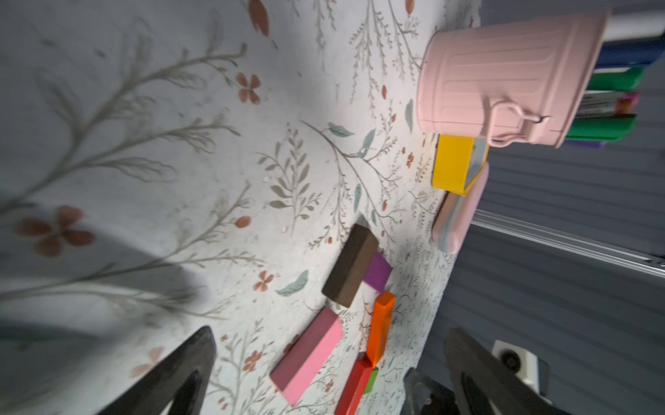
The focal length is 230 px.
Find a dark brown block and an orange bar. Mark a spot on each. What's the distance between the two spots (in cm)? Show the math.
Dark brown block: at (352, 265), depth: about 18.1 cm
Orange bar: at (384, 304), depth: about 27.3 cm
Gap across the image: about 7.9 cm
Depth gap = 27.3 - 18.1 = 9.2 cm
Straight-line distance = sqrt(gap across the image^2 + depth gap^2) = sqrt(7.9^2 + 9.2^2) = 12.1 cm
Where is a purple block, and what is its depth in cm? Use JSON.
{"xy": [379, 270], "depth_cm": 22.7}
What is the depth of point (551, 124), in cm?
17.5
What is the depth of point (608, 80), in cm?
16.8
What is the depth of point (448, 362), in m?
0.094
